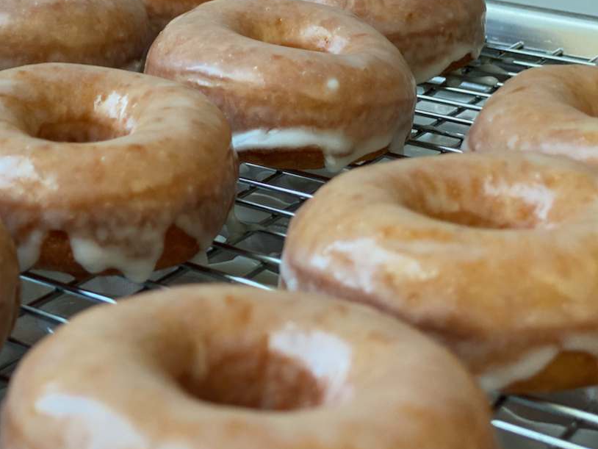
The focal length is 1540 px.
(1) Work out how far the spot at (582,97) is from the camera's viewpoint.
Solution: Maybe 0.463 m.
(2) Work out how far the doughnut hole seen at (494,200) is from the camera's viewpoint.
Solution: Maybe 0.394 m.
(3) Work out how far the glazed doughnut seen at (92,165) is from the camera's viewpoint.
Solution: Maybe 0.398 m.
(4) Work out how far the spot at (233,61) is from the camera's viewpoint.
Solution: Maybe 0.461 m.
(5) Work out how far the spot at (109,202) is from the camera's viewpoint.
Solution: Maybe 0.397 m.
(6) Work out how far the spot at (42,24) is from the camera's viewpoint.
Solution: Maybe 0.493 m.
